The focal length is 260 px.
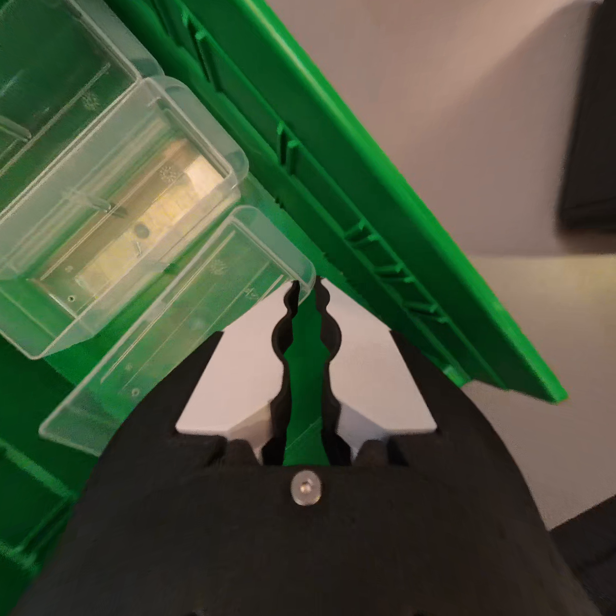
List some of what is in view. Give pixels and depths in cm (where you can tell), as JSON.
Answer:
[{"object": "clear drawer", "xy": [186, 320]}, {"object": "green bin", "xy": [383, 186], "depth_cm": 7.7}]

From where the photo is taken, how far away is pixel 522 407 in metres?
0.20

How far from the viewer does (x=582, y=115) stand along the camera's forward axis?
170mm

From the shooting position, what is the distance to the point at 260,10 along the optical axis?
66 millimetres

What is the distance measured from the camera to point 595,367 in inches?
8.08

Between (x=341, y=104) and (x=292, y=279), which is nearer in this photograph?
(x=341, y=104)

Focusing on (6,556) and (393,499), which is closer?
(393,499)

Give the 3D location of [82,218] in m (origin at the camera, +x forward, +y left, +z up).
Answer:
(0.156, 0.136, 0.054)

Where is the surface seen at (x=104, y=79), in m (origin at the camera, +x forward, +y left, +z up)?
(0.150, 0.118, 0.133)

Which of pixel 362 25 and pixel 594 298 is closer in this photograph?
pixel 362 25

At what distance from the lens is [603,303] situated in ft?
0.65

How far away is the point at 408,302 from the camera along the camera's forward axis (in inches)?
5.07

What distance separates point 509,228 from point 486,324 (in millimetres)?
142

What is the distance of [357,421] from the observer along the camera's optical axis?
2.62 inches

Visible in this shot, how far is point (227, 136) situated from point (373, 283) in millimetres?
108

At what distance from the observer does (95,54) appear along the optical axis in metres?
0.14

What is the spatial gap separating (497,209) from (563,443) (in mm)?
198

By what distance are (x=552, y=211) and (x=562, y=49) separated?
0.340 feet
